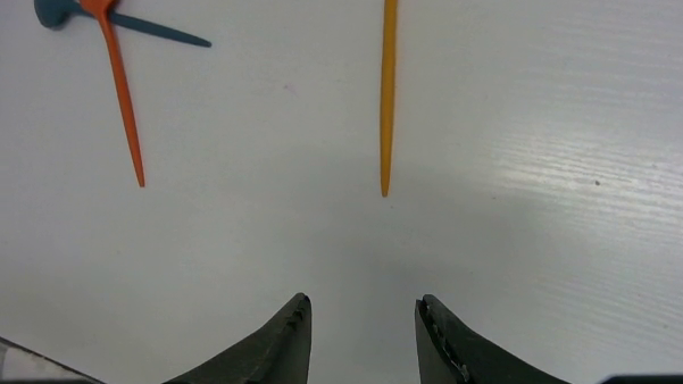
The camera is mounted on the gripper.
I want a half-size crop that includes the blue spoon at (x=53, y=1). Which half do I discard, right or left?
Right

After a top-bottom mirror of this image, would the blue spoon at (x=53, y=1) sit in the left or right half?
Left

